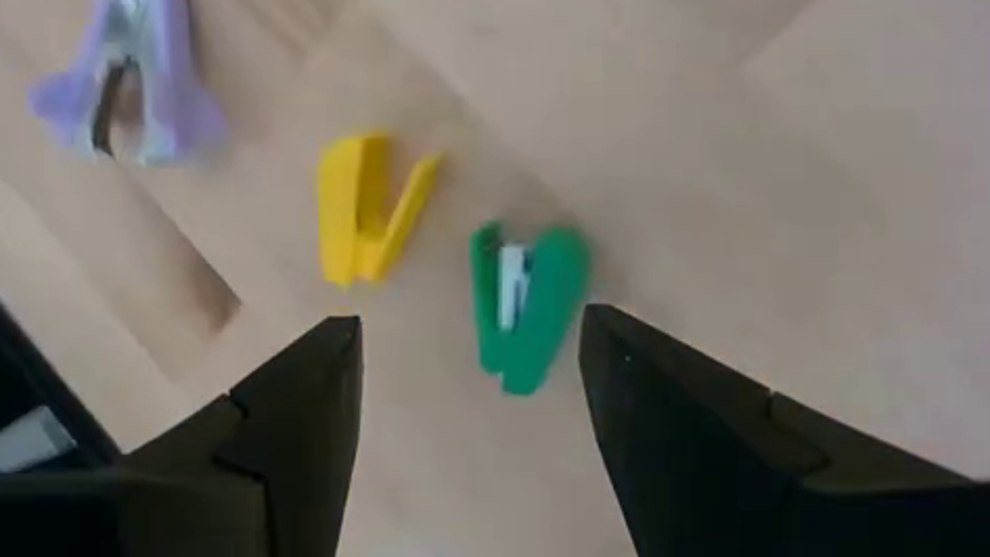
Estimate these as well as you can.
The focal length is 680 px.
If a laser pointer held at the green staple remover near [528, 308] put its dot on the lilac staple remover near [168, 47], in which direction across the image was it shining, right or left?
Left

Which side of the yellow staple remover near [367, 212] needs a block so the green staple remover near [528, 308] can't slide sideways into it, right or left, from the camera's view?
Right

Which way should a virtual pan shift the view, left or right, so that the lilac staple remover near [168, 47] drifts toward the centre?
Left

